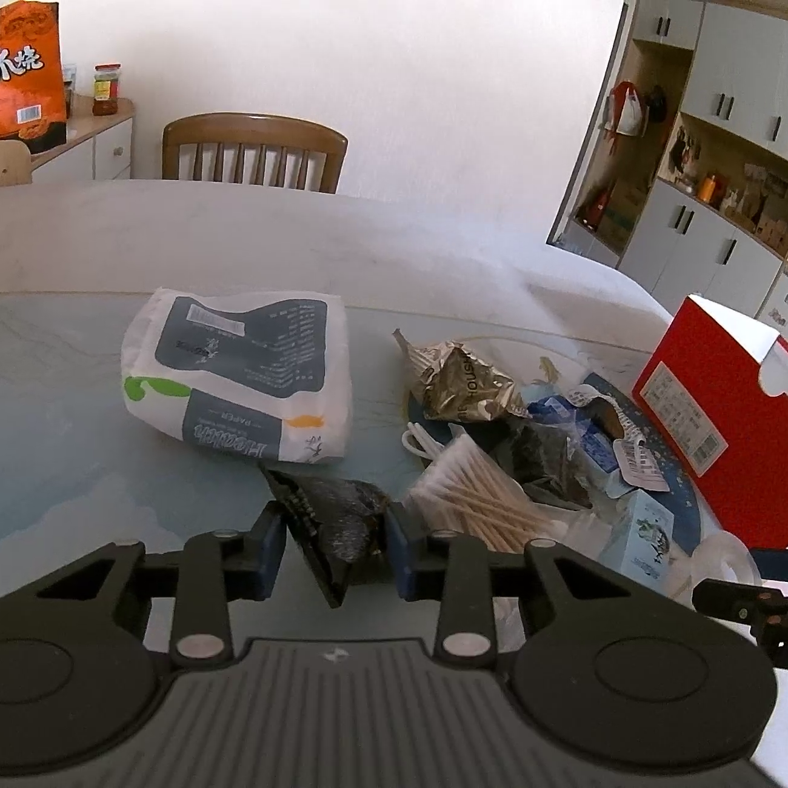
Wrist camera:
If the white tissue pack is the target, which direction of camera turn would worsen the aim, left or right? right
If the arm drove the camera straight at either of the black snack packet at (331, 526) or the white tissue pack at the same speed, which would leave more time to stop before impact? the white tissue pack
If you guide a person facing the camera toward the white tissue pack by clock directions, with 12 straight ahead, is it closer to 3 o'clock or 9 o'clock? 3 o'clock
